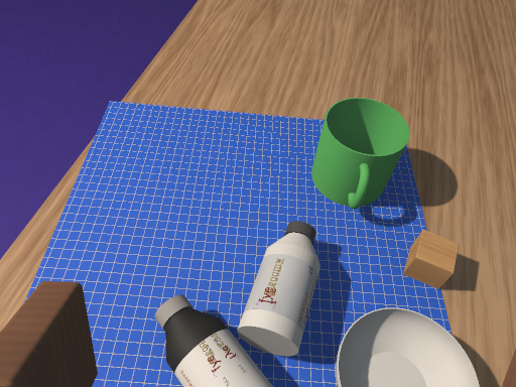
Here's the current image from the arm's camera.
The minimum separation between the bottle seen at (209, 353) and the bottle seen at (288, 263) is 0.6 cm.
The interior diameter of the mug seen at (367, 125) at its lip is 8.6 cm.
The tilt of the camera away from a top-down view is 38 degrees.
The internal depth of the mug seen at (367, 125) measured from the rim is 7.9 cm.
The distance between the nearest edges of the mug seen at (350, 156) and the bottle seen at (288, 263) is 5.2 cm.
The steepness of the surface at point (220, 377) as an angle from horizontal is 9 degrees.
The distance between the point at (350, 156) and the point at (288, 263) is 13.0 cm.
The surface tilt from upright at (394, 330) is 49 degrees.
